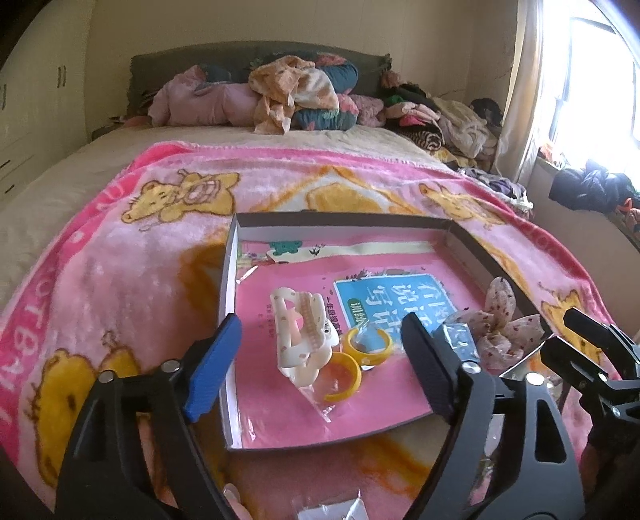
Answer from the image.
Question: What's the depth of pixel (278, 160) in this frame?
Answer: 480mm.

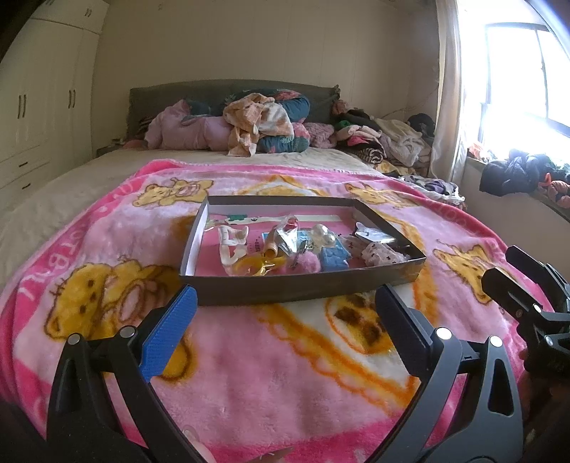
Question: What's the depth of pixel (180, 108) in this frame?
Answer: 1591mm.

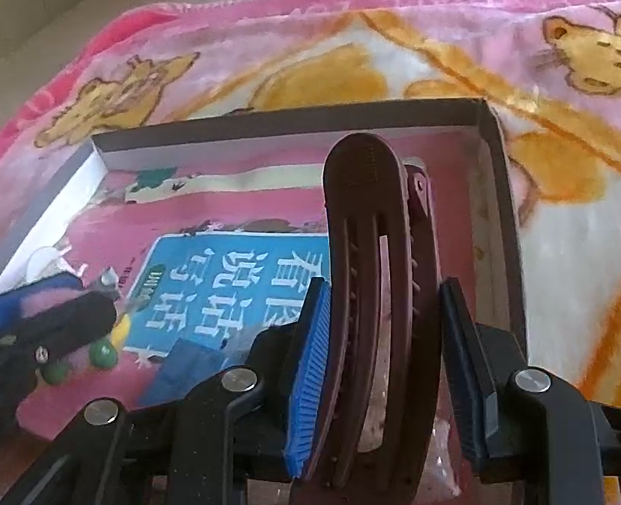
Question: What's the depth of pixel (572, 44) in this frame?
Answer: 337mm.

